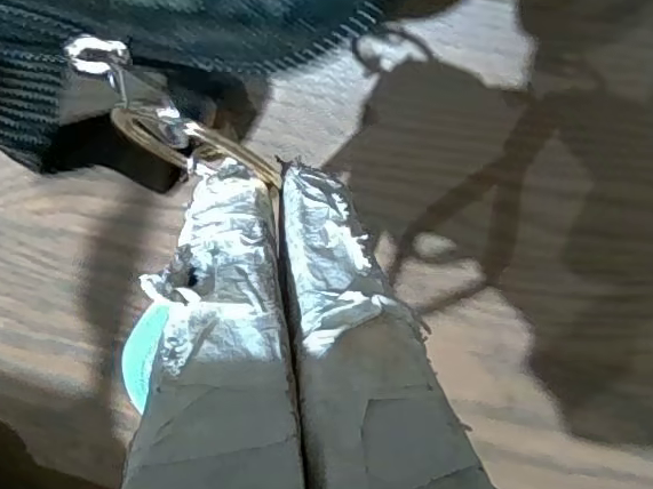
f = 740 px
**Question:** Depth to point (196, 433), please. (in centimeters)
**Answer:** 7.2 centimeters

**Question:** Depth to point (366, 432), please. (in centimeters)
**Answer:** 7.4 centimeters

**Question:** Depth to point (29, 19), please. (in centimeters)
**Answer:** 12.6 centimeters

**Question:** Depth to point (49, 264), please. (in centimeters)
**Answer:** 34.5 centimeters

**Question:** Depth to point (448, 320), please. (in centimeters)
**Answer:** 32.8 centimeters

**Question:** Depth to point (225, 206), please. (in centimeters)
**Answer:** 9.8 centimeters

